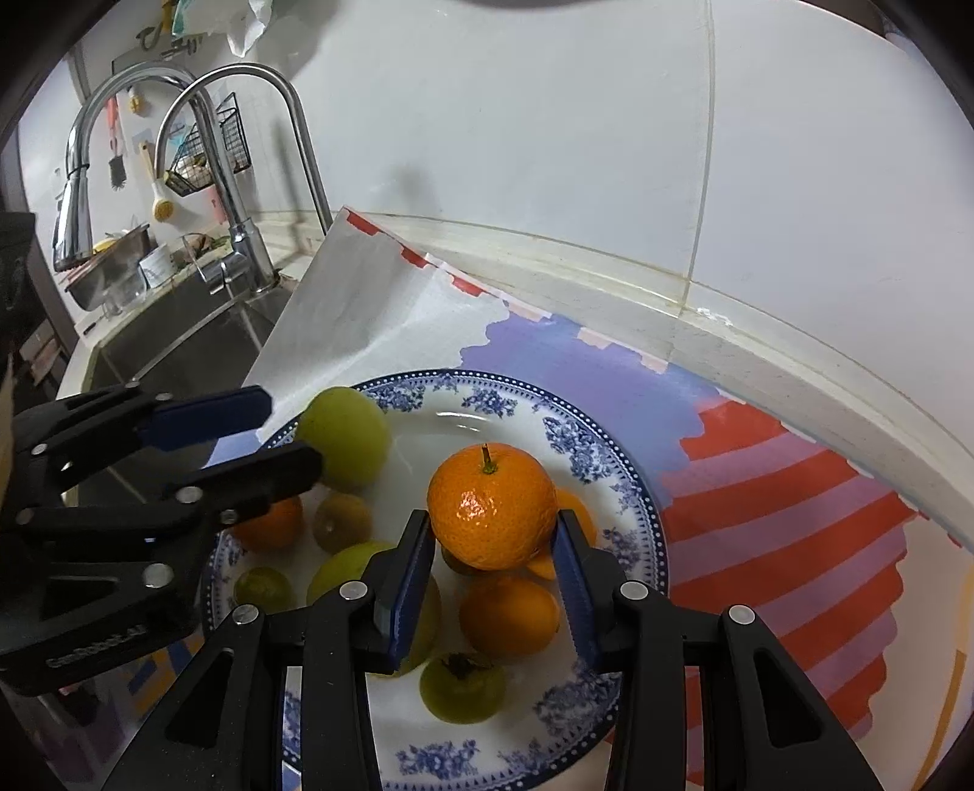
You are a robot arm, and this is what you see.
If a person has spotted the yellow-green fruit near (x=343, y=424), is looking rightward in the picture the right advice for finding the orange near (x=492, y=504)?
Yes
Would a student be correct in claiming the camera is closer to the orange near (x=492, y=504) than to the yellow-green fruit near (x=343, y=424)?
Yes
In the camera's image, would moving the yellow-green fruit near (x=343, y=424) straight to the left head it toward the orange near (x=492, y=504)?
No
